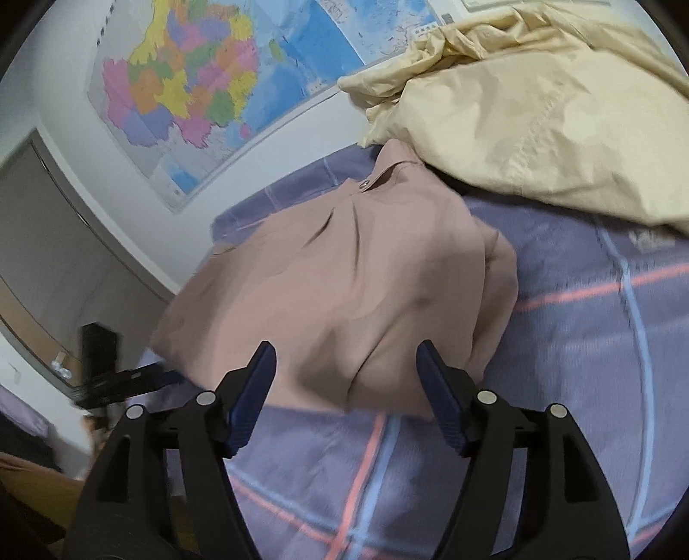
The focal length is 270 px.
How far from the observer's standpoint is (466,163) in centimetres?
18.6

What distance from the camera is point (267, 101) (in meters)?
0.38

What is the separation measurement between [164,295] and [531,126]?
5.806ft

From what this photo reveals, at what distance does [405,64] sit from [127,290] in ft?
5.54

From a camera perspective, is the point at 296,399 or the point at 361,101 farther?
the point at 361,101

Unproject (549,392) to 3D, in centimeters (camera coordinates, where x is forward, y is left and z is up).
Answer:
(10.6, -11.2, -5.9)

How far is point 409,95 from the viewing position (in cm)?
22.1

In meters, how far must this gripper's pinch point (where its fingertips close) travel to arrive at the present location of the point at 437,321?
0.06

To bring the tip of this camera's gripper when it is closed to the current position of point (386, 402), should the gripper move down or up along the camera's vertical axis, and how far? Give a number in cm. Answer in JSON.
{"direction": "down", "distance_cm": 3.2}

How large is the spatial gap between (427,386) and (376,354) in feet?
0.21

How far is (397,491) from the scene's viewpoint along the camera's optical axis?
0.12 metres

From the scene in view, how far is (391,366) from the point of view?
0.485 ft

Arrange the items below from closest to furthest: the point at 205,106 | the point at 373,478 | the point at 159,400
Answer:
the point at 373,478 < the point at 159,400 < the point at 205,106

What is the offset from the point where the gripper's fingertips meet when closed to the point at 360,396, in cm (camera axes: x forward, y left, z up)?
(2.3, -0.8, -3.1)

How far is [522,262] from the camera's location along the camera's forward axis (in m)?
0.16

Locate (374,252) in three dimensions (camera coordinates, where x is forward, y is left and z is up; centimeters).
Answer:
(20.0, -2.2, 2.4)

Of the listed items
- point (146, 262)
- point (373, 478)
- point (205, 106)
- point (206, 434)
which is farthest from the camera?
point (146, 262)

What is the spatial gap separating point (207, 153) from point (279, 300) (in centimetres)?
51.6

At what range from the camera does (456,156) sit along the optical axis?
0.19m

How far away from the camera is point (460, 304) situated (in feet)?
0.47

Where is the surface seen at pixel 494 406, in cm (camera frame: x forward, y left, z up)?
(6.7, -4.5, -3.7)

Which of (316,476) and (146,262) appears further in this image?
(146,262)

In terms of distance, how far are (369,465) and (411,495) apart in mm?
34

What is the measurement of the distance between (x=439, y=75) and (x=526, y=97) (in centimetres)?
12.1

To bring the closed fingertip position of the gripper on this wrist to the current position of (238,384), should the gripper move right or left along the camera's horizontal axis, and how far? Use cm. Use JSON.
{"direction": "left", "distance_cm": 3.8}

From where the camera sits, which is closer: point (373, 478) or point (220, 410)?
point (220, 410)

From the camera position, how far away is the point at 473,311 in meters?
0.14
